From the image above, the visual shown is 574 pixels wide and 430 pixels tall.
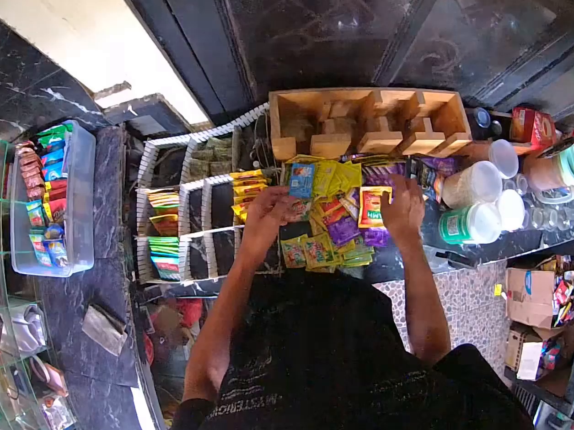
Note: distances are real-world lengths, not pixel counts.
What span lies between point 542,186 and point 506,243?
0.703 feet

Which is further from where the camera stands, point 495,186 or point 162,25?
point 495,186

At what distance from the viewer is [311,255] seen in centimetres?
64.7

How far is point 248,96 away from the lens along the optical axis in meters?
0.576

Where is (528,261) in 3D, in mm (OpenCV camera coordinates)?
(1405, 276, 1162)

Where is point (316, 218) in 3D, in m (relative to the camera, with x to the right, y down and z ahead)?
(0.069, 0.007, 0.649)

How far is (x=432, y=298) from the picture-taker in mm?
430

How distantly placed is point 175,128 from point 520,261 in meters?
1.847

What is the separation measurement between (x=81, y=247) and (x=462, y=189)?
2.816 ft

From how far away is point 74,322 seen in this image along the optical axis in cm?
48.8

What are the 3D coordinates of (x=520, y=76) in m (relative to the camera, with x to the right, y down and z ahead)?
(0.553, -0.326, 0.428)

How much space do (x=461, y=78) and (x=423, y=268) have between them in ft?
1.670

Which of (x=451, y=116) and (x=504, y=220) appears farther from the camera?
(x=451, y=116)

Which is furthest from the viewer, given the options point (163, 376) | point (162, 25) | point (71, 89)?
point (163, 376)

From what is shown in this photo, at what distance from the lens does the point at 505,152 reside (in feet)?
1.722

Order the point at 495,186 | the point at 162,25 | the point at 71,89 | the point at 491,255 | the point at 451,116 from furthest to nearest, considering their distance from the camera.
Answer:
the point at 491,255 > the point at 451,116 > the point at 495,186 > the point at 71,89 > the point at 162,25

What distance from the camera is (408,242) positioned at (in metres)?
0.469

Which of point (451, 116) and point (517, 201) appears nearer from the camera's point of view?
point (517, 201)

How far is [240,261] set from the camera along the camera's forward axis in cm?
44.1

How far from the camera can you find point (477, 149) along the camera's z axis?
0.616 meters

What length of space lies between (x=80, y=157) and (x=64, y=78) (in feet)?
0.569

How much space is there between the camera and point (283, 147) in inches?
22.42

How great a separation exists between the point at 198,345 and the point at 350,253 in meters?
0.394
